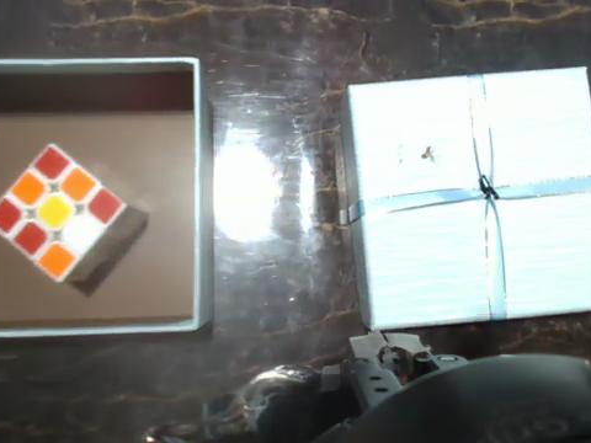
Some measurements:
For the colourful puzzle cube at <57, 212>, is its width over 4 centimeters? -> yes
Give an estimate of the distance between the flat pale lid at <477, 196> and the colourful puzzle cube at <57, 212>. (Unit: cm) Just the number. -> 24.2
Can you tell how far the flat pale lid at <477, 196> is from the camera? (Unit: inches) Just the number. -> 13.3
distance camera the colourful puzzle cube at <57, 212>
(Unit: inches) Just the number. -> 11.9
